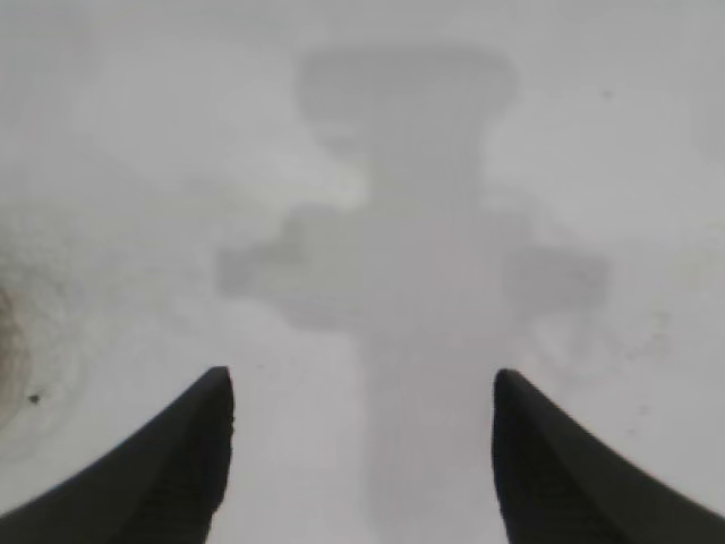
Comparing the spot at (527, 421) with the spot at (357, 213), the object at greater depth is the spot at (357, 213).
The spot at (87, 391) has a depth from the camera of twenty-eight centimetres.
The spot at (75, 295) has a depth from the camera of twenty-seven centimetres.
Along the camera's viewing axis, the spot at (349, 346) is twenty-seven centimetres out.
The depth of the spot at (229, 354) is twenty-seven centimetres.
